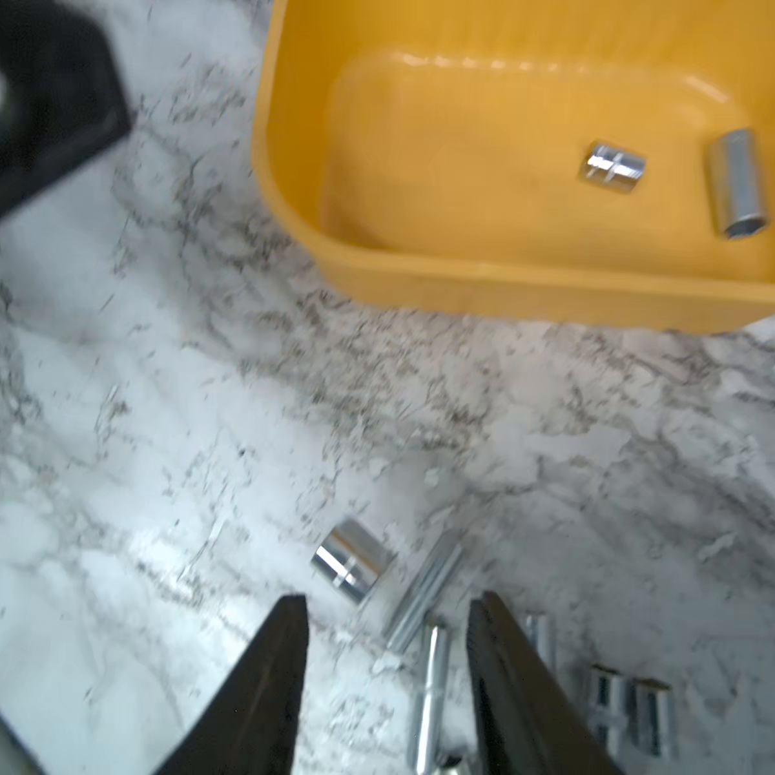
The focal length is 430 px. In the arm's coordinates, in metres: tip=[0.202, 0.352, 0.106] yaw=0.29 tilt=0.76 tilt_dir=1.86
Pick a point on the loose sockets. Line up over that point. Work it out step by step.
Loose sockets: pixel (354, 561)
Spot straight below the gripper: (390, 573)
Offset right in the image ≈ -0.016 m
Offset up in the image ≈ 0.004 m
Image right, in the arm's axes = (cos(yaw), sin(yaw)) = (cos(0.29), sin(0.29)) = (0.958, 0.286)
Image up, in the arm's axes = (-sin(yaw), cos(yaw)) = (-0.286, 0.958)
Move = offset right × image right + offset up × image up = -0.016 × (0.958, 0.286) + 0.004 × (-0.286, 0.958) = (-0.016, -0.001) m
Goal = tip + move = (0.202, 0.352) + (-0.016, -0.001) = (0.186, 0.351) m
Distance to move = √((-0.016)² + (-0.001)²) = 0.016 m
Lined up before the move (within 0.02 m)? 0.016 < 0.02, so yes
